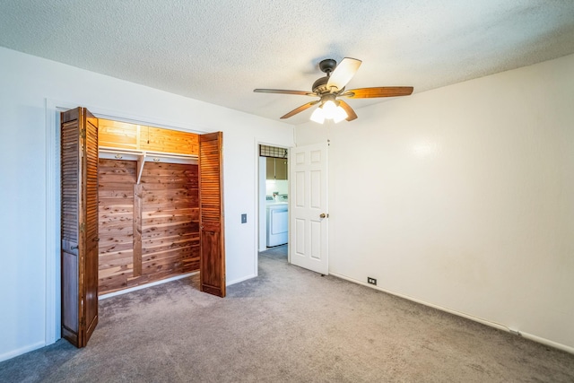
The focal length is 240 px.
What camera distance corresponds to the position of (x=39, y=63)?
2057 millimetres

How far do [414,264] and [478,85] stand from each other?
80.4 inches

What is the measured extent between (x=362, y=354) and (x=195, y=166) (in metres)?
3.33

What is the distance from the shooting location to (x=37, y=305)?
2.05 metres

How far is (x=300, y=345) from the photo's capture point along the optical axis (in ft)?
6.81

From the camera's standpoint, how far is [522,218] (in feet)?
7.21

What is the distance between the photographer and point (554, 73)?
2.05m

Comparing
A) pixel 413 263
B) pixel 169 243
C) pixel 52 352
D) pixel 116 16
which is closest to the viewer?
pixel 116 16

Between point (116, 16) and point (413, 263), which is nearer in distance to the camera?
point (116, 16)

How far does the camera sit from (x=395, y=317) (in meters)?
2.52

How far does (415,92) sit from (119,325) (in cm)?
407

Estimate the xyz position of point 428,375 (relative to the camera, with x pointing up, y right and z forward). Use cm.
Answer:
(-135, 103, 174)

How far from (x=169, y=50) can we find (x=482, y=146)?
306cm

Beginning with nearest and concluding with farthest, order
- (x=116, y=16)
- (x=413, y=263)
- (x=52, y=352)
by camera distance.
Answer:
1. (x=116, y=16)
2. (x=52, y=352)
3. (x=413, y=263)

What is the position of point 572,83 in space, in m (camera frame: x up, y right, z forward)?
(0.89, 2.37, 1.98)

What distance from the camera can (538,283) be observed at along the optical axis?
2.12m

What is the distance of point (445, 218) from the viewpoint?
8.67 feet

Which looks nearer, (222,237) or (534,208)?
(534,208)

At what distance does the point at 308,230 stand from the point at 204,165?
1.96 meters

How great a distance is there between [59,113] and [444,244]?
4049 mm

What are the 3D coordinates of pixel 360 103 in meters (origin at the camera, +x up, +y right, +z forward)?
(1.17, 0.98, 3.16)

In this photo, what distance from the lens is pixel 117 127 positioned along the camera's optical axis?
2.94 meters

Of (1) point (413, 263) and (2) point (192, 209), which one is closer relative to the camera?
(1) point (413, 263)
